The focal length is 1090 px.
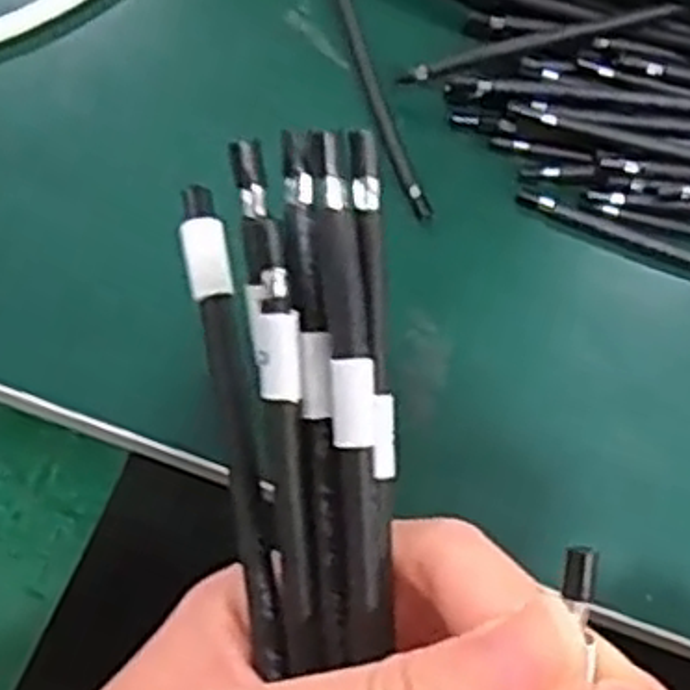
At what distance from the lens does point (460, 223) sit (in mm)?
343

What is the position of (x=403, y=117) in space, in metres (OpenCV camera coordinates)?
(0.019, -0.073, 0.353)

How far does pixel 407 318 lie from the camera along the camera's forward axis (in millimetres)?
329

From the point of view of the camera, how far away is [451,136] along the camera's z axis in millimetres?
353

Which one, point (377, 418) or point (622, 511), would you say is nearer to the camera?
point (377, 418)

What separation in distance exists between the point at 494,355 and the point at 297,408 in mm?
164

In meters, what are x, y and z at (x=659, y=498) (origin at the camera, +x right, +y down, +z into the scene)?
(0.092, 0.045, 0.314)

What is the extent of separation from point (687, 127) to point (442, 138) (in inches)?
3.01

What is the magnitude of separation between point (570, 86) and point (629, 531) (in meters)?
0.14

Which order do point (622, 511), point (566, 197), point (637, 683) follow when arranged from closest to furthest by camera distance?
point (637, 683), point (622, 511), point (566, 197)

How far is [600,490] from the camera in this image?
31.5 cm

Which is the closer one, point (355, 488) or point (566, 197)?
point (355, 488)

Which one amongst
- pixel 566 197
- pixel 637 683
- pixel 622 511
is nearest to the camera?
pixel 637 683

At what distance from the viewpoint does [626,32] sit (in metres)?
0.34

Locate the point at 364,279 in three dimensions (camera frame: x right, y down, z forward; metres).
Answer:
(0.003, -0.010, 0.173)

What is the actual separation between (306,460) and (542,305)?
178 millimetres

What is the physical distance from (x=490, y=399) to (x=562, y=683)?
7.07 inches

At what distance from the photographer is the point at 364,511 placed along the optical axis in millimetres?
171

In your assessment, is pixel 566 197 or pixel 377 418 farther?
pixel 566 197

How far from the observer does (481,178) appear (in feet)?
1.15

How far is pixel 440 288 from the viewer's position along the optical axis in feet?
1.10

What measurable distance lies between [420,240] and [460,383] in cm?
4.8

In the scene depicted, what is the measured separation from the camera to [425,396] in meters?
0.32
